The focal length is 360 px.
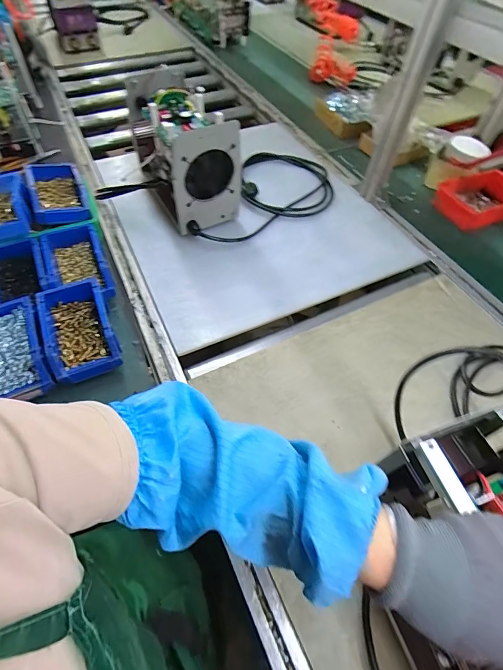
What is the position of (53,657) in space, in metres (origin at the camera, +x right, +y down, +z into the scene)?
(-0.094, 0.153, 0.174)

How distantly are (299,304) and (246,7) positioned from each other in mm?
1446

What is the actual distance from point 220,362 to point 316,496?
42.6 cm

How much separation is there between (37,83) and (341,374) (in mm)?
1542

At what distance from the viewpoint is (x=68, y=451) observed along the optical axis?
0.688ft

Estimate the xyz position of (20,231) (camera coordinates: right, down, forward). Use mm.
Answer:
(-451, -203, 668)

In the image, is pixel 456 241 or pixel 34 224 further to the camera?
pixel 456 241

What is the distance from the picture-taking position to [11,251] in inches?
25.62

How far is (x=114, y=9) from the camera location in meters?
1.911

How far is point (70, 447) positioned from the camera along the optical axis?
0.212 metres

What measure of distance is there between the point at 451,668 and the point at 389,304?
0.534 meters

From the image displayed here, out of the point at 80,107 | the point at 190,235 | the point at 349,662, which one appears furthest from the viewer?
the point at 80,107

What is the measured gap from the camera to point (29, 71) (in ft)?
4.098

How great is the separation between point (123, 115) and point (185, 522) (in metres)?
1.343

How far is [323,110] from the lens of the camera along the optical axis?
108.5cm

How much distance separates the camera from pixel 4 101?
3.115ft

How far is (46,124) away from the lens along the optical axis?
3.390ft

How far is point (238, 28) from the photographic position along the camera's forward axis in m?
1.488

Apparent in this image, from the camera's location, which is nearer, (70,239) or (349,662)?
(349,662)

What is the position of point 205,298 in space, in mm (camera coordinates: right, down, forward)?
(-95, -77, 729)

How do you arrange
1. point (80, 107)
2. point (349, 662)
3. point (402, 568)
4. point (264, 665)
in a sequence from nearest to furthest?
point (402, 568) → point (349, 662) → point (264, 665) → point (80, 107)

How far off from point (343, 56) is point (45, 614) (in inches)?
76.49

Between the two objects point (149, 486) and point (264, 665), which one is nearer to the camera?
point (149, 486)
